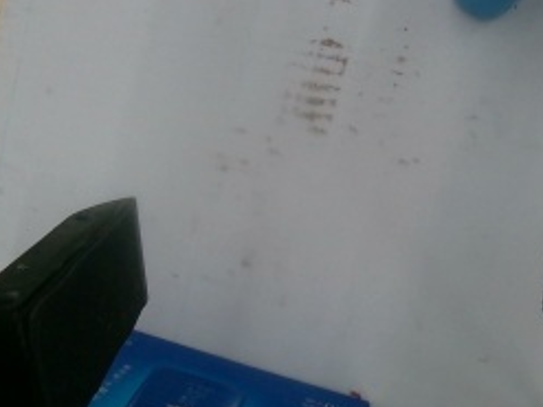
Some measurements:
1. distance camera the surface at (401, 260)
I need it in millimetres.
366 mm
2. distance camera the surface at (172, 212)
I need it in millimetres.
387 mm
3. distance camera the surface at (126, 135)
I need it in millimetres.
387 mm
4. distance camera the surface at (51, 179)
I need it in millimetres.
400 mm
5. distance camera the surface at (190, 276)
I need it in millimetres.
390 mm
